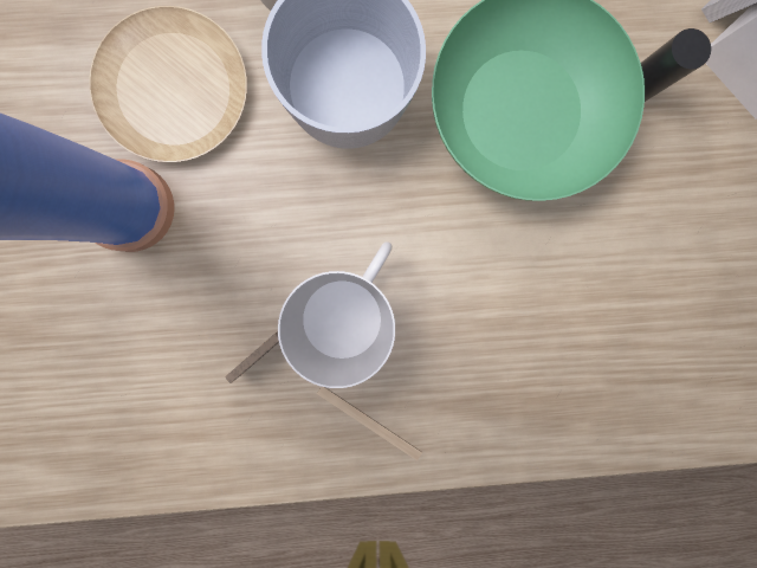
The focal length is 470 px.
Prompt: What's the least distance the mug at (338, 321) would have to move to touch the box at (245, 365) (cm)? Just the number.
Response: 1.3

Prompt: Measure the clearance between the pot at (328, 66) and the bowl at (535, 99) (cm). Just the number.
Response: 1.2

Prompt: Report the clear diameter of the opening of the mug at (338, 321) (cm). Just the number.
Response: 9.3

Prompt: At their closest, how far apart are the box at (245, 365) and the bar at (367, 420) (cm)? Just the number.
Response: 6.2

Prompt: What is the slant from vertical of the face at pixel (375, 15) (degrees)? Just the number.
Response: 6

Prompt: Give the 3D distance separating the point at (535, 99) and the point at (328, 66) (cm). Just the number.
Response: 21.4

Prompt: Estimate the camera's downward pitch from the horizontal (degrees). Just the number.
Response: 88

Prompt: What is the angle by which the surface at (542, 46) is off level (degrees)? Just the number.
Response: 34

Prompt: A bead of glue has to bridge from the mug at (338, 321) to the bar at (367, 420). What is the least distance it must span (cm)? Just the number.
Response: 3.0

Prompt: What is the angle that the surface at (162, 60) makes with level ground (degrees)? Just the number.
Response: 0

